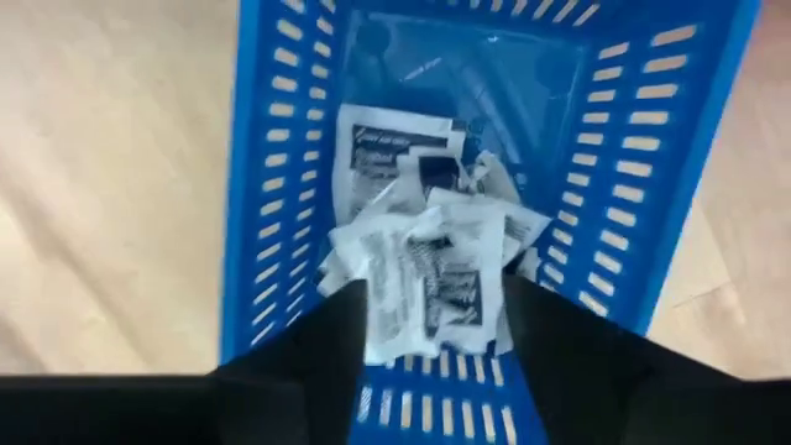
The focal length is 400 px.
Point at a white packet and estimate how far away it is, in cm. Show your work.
Position in the image: (368, 240)
Edge pixels: (370, 218), (396, 358)
Size in the image = sqrt((396 - 370)^2 + (358 - 218)^2) = 142 px
Real size: about 4.3 cm
Distance from the camera = focal length * real size / size in the image = 400 * 4.3 / 142 = 12.1 cm
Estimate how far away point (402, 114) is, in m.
0.140
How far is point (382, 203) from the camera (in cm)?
12.4
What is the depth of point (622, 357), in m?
0.063
